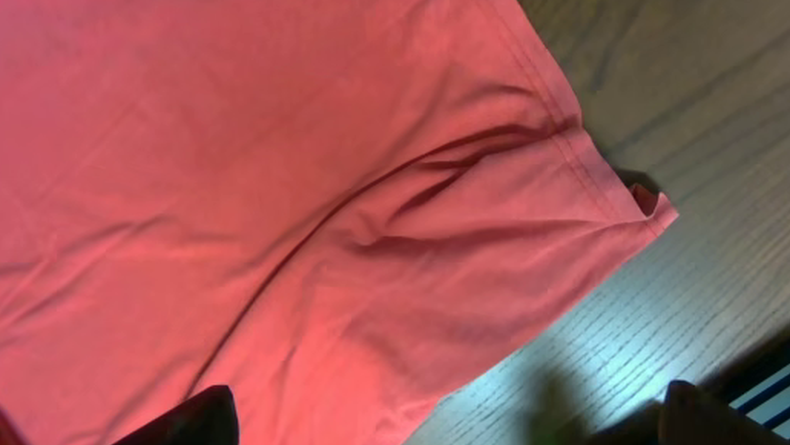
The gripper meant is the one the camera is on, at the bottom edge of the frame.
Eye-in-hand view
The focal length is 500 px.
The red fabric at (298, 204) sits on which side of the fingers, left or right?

left

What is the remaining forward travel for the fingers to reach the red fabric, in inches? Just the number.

9

